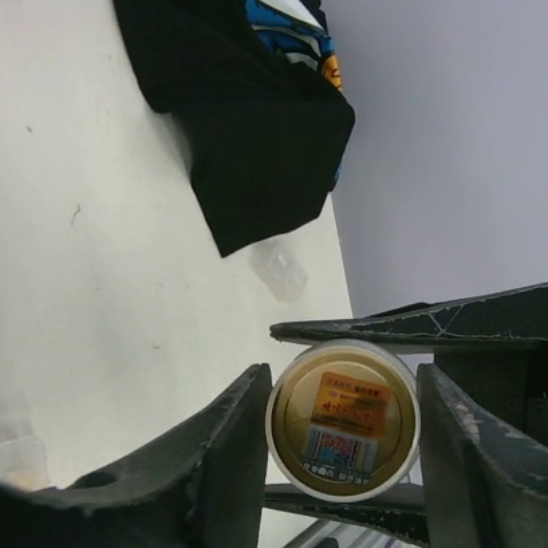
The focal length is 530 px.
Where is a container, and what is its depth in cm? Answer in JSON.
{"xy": [340, 413], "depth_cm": 13.1}
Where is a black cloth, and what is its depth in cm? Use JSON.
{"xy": [267, 125], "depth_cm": 45.9}
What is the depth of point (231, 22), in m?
0.469
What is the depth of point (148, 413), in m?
0.383
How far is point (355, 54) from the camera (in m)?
0.717
